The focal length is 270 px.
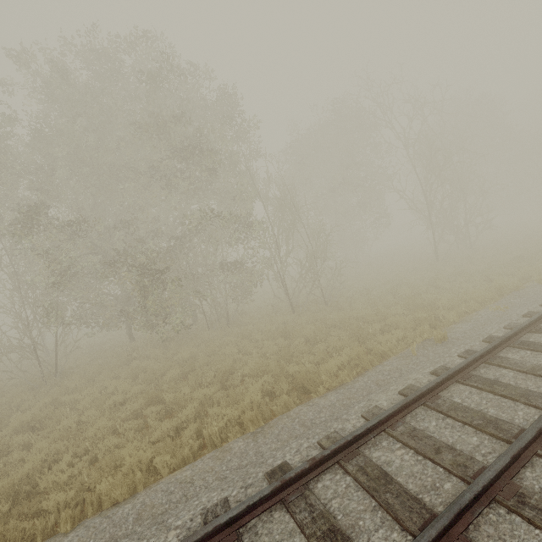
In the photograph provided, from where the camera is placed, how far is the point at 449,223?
21594 mm

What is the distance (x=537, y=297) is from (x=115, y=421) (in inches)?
530

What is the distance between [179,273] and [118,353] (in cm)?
552

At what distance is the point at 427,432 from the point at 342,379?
2708mm

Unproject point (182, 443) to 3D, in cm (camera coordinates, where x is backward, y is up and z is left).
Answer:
(-600, -382, 196)

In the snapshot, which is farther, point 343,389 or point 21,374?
point 21,374

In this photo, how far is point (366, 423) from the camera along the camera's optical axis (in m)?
4.43

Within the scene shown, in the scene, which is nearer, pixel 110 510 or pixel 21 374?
pixel 110 510

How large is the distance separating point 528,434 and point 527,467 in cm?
40

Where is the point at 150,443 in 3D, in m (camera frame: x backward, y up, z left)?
(-6.25, -3.98, 2.78)

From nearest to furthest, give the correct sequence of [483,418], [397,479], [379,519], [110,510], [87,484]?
1. [379,519]
2. [397,479]
3. [483,418]
4. [110,510]
5. [87,484]

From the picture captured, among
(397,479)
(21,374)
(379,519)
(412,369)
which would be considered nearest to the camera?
(379,519)

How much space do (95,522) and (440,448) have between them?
213 inches

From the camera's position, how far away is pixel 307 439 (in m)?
4.75

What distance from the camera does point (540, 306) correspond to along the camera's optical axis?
7.79 m

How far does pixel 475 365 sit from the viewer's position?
5.58m

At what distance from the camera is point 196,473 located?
474cm

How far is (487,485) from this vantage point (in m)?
3.05

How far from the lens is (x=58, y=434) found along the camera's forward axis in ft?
24.7

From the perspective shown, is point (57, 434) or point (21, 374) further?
point (21, 374)

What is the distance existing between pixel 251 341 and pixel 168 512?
8487mm

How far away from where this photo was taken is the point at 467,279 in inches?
536

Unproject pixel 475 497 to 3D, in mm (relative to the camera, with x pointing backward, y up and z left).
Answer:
(-2957, -2472, -2232)
